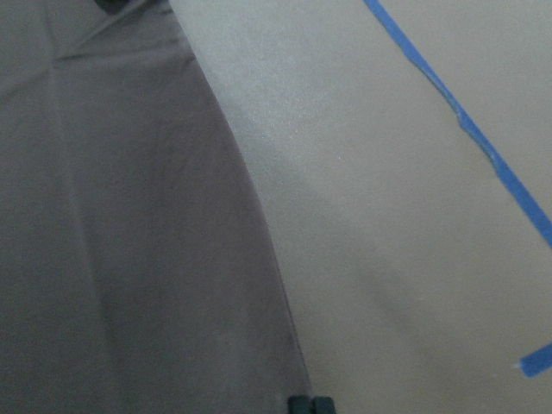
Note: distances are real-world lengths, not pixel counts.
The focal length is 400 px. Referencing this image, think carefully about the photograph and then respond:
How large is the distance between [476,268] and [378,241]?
59mm

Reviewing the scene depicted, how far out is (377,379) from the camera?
0.222 metres

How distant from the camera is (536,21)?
0.972ft

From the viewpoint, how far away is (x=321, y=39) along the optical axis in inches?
12.21

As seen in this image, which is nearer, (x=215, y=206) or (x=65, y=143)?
(x=215, y=206)

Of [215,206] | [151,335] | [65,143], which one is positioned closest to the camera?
[151,335]

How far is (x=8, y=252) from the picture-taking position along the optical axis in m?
0.270

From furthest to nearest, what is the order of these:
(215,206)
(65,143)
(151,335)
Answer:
(65,143) → (215,206) → (151,335)

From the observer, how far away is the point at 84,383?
0.771 ft

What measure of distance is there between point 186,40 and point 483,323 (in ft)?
0.964

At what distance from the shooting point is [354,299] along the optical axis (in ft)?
0.783

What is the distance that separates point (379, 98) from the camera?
286 mm

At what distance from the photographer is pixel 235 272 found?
9.83 inches

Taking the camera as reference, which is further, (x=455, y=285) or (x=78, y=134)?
(x=78, y=134)

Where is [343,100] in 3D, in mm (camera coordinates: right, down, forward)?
(48, -76, 289)

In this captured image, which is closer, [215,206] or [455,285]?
[455,285]

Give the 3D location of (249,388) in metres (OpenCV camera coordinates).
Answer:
(-0.016, 0.104, 0.226)

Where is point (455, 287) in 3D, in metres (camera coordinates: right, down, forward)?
(0.105, 0.048, 0.235)

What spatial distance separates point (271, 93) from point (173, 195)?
0.342ft

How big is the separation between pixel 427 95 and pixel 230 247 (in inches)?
6.87

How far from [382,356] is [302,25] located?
9.82 inches

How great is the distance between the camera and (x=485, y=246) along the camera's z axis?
242 millimetres

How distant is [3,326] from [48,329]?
1.24 inches
